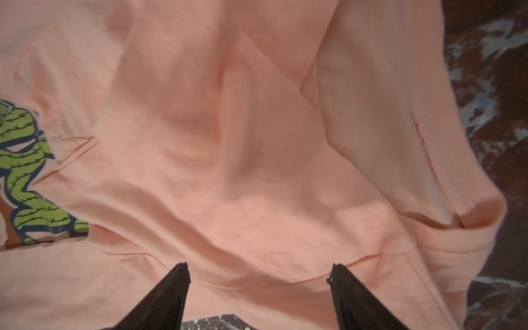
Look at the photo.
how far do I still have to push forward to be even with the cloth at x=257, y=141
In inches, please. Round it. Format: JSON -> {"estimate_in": 2}
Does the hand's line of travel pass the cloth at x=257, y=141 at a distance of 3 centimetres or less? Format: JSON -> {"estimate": false}
